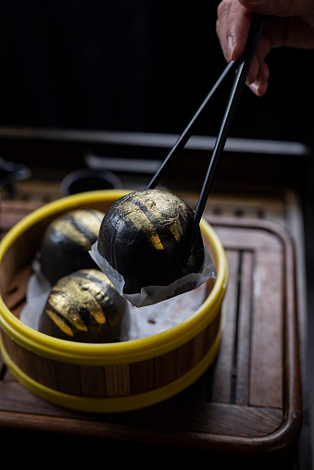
At what distance from the camera does the steamed bun with gold pattern at (149,240) appear?
Answer:
467 mm
At what distance from the camera does the white parchment paper at (156,290) appear?
Answer:
478 mm
At what distance from the camera does the black chopsticks at (224,124) appear?
Answer:
465 mm
At what distance from the camera does the point at (80,388) appear?
Answer:
529 mm
At what distance from the camera does the point at (104,291) appear?
Answer:
536 mm
At what distance from the camera does the point at (8,398) appear?
Answer:
553 mm
distance from camera to the point at (79,297)?
Answer:
529 mm
